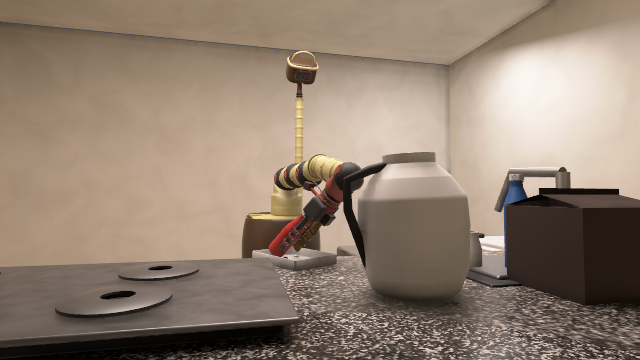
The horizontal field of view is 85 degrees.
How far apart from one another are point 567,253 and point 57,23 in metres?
4.124

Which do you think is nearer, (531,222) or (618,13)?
(531,222)

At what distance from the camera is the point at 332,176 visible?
3.185ft

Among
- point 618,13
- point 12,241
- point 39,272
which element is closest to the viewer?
point 39,272

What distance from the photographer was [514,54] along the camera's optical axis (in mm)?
3194

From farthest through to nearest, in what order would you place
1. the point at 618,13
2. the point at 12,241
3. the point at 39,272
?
the point at 12,241
the point at 618,13
the point at 39,272

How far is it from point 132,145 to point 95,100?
0.531m

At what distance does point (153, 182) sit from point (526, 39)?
3641 millimetres

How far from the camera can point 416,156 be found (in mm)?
698

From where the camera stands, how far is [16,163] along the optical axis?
317.0 cm

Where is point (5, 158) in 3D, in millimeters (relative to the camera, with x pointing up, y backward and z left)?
(192, -3152, 2809)

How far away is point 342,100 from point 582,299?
3423 mm

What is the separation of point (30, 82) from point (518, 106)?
14.486ft

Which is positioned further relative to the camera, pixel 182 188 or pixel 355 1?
pixel 182 188

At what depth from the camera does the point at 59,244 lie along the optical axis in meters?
3.218

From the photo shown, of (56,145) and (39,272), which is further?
(56,145)

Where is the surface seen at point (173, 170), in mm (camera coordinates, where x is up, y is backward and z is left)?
(93, -3465, 1438)

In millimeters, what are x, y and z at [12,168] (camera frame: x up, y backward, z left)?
(103, -3161, 2754)

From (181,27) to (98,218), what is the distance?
1941 millimetres

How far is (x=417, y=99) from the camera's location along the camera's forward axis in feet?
13.443

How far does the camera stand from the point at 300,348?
0.466 meters

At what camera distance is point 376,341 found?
0.489 meters

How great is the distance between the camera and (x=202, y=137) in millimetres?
3540
